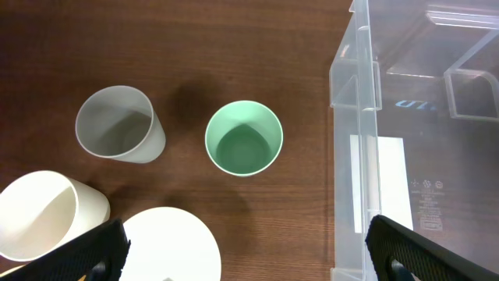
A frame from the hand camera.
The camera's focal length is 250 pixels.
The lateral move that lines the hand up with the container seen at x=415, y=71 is 24.0 cm right.
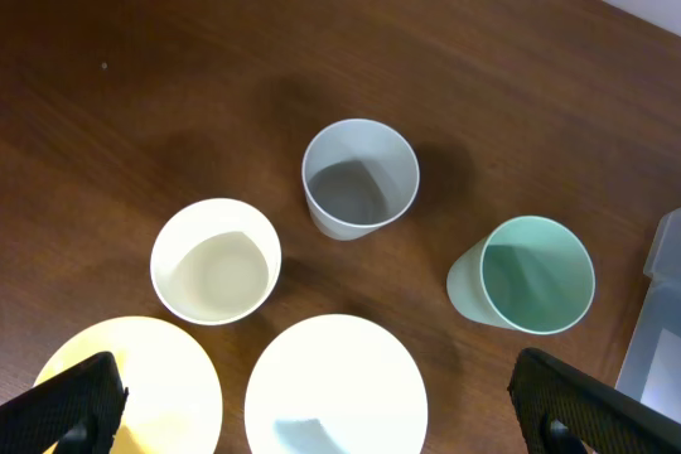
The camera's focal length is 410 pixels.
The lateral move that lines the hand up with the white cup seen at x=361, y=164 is 3.2 cm right.
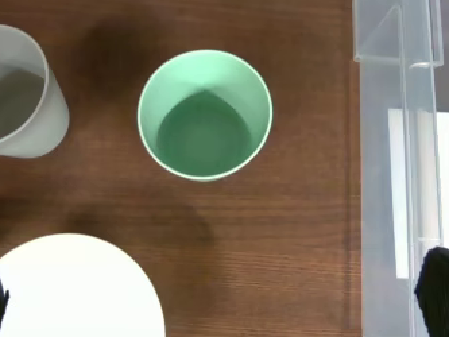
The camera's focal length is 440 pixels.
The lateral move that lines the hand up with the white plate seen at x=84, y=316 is 8.8 cm left.
